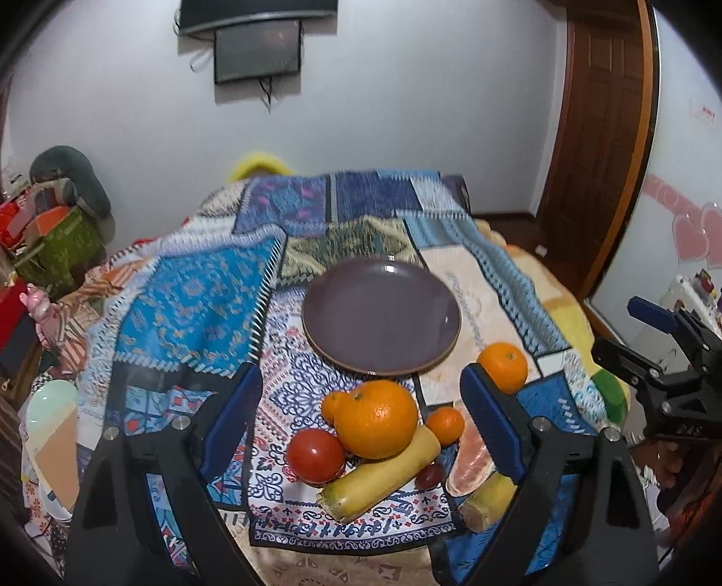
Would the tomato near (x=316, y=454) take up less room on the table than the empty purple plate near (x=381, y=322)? yes
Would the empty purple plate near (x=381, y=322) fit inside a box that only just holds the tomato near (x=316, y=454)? no
